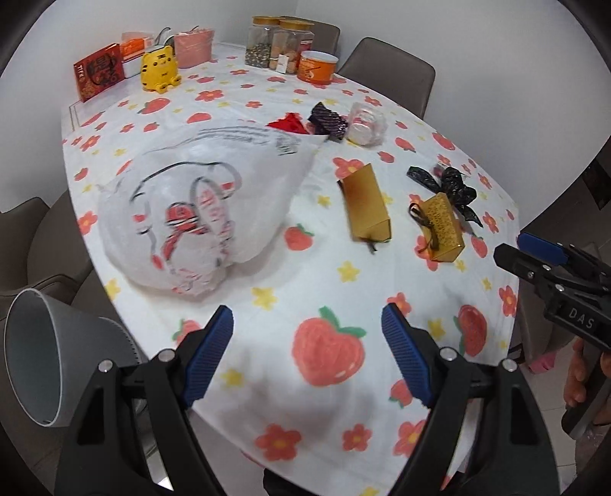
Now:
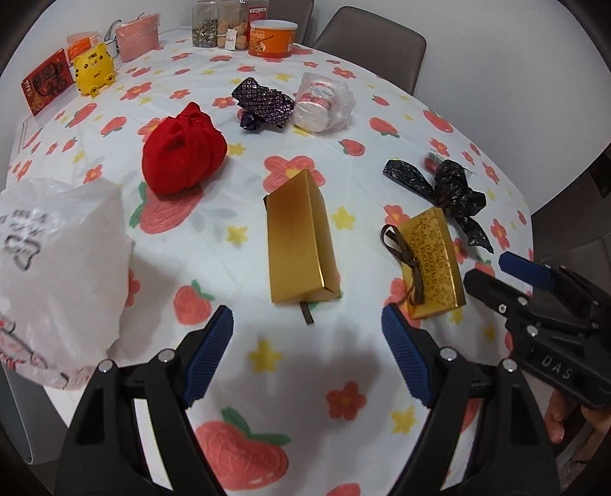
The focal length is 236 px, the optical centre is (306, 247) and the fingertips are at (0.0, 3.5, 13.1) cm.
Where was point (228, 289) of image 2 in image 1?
[323, 230]
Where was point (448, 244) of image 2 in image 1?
[451, 215]
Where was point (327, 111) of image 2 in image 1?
[371, 131]
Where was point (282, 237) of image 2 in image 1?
[359, 200]
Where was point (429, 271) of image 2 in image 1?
[440, 228]
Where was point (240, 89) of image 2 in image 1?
[315, 109]
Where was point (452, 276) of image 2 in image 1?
[455, 229]
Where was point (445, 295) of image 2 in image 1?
[451, 241]
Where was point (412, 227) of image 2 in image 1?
[428, 205]
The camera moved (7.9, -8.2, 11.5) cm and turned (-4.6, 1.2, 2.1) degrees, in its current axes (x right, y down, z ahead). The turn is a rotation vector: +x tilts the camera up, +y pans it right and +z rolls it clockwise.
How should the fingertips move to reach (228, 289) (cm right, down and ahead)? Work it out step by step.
Same point in image 1: (323, 230)
Lens distortion: small
With the camera's turn undone = (323, 230) rotated by (4.6, -1.2, -2.1) degrees = (317, 210)
Shift in x = 317 − 228 = 89 px
Pixels from centre = 317 − 306 = 11 px
Depth = (focal length × move right − pixels from centre × move ahead) ÷ shift = (236 × 7.9 − 11 × 11.5) ÷ 89 = (1864.4 − 126.5) ÷ 89 = 1737.9 ÷ 89 = 19.5 cm
Right of the camera ≈ -6.8 cm
Down from the camera ≈ 3.6 cm
Offset = (right, down, depth) − fingertips = (-6.8, 3.6, 19.5) − (0.0, 3.5, 13.1) = (-6.8, 0.1, 6.4) cm
Would closing now pinch that exact spot? no
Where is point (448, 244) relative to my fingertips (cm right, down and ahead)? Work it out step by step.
Same point in image 1: (451, 215)
Lens distortion: too large to triangulate
Estimated depth ≈ 18.9 cm
Right of the camera ≈ 13.0 cm
Down from the camera ≈ -0.3 cm
Offset = (right, down, depth) − fingertips = (13.0, -0.3, 18.9) − (0.0, 3.5, 13.1) = (13.0, -3.8, 5.8) cm
Would closing now pinch that exact spot? no
